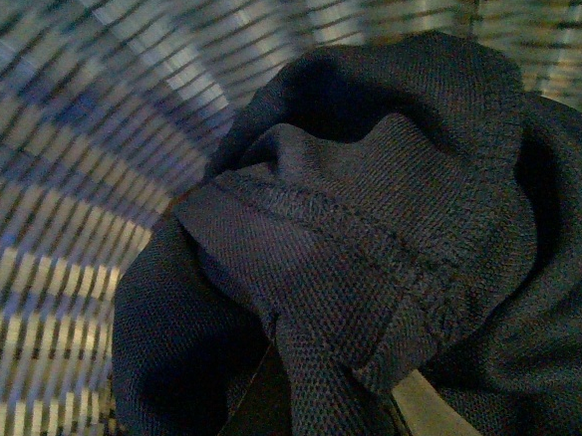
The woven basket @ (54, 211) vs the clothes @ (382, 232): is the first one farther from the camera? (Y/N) Y.
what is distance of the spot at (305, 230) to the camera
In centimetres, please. 7.2 centimetres.
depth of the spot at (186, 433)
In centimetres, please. 8.7 centimetres.
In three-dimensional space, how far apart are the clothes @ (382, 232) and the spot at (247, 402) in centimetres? 3.6 centimetres.
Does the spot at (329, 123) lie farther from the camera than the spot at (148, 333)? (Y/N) Y.
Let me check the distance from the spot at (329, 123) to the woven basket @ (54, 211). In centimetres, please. 14.1 centimetres.
